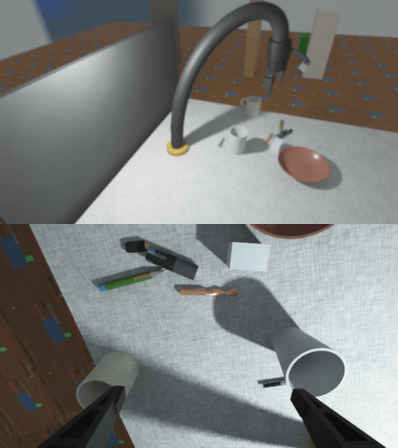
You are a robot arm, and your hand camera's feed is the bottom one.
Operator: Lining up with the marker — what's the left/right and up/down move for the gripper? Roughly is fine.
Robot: left: 10 cm, up: 2 cm
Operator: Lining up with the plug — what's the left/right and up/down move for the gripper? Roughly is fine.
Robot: left: 9 cm, up: 7 cm
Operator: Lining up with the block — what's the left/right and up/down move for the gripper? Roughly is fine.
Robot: right: 6 cm, up: 6 cm
